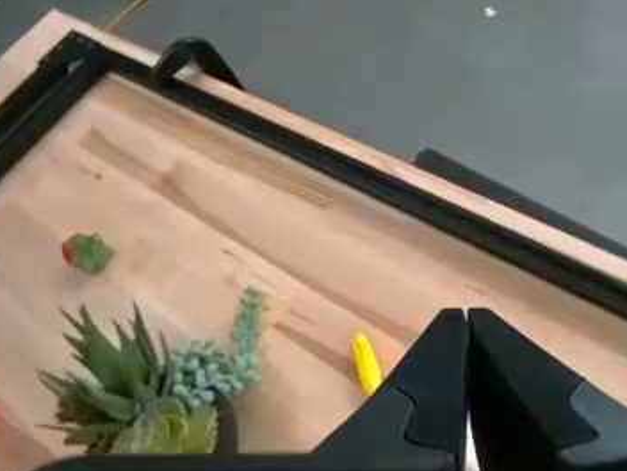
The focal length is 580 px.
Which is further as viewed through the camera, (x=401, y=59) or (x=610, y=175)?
(x=401, y=59)

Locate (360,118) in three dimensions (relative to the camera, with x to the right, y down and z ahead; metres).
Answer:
(0.156, -0.373, 1.854)

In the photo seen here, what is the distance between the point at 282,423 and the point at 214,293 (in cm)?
14.0

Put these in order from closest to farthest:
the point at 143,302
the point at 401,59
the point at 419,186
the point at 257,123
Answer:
the point at 419,186, the point at 143,302, the point at 257,123, the point at 401,59

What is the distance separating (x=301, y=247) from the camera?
526mm

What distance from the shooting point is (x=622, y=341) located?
0.38 m

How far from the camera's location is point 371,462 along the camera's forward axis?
3.5cm

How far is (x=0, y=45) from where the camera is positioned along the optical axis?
2.65 metres

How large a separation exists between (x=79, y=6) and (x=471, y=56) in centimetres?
171.8

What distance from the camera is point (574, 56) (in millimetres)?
1688

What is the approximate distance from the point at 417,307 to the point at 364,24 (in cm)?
180.8

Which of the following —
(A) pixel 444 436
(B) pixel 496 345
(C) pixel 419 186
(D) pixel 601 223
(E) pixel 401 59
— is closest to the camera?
(A) pixel 444 436

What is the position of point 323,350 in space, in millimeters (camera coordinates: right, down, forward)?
(9, 92, 467)

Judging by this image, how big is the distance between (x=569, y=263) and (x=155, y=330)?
0.35 metres

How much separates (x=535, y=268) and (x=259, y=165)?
293 millimetres

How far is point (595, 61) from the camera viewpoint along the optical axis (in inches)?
64.90

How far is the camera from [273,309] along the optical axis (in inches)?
19.81

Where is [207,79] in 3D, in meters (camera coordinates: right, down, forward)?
(-0.114, -0.173, 0.671)

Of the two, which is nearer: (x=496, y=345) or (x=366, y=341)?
(x=496, y=345)

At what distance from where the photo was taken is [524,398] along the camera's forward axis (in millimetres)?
66

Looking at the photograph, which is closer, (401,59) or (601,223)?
(601,223)

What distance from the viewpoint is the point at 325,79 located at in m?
1.99

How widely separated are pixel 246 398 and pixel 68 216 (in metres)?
0.30
